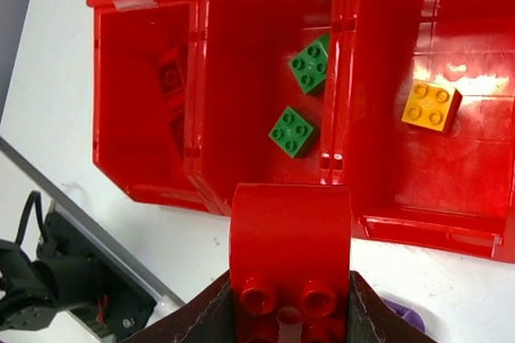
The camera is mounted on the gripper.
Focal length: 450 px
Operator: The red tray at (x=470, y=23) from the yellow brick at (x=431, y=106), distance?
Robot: The vector from the red tray at (x=470, y=23) to the yellow brick at (x=431, y=106) has a length of 63mm.
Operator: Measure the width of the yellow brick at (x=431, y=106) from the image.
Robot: The span of the yellow brick at (x=431, y=106) from edge to edge is 35mm.
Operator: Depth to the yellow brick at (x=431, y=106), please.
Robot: Relative to the camera, the yellow brick at (x=431, y=106) sits at a depth of 318mm.
